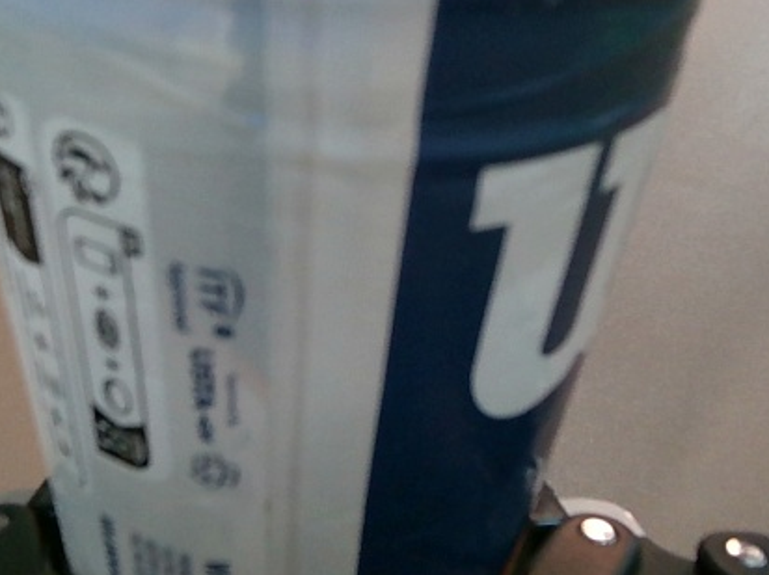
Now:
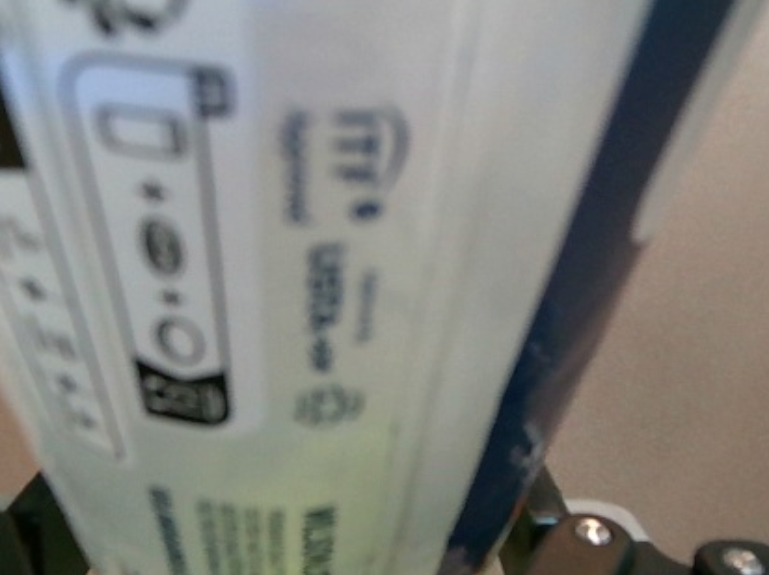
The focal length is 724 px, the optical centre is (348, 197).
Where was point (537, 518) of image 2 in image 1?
on the gripper
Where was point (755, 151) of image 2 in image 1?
[762, 243]
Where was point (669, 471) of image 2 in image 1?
out of view
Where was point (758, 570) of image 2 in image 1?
on the gripper
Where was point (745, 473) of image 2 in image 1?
out of view
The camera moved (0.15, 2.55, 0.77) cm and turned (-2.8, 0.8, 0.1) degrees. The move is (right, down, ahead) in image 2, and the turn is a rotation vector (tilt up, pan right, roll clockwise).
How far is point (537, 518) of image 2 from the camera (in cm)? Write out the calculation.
Match in image 1: it moves with the camera, so can't triangulate
Depth by eye ≈ 11.8 cm
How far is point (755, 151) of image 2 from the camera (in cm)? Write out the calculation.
Match in image 1: (762, 243)
Lens distortion: small
Without the rotation = (762, 243) rotated by (2.8, -0.8, -0.1) degrees = (748, 207)
Shift in y = 207 − 151 = 56 px
Pixels from centre = 207 − 197 = 10 px
Depth = (focal length × move down − pixels from centre × move ahead) / shift = (724 × 2.55 − 10 × 0.77) / 56 = (1846.2 − 7.7) / 56 = 1838.5 / 56 = 32.8 cm
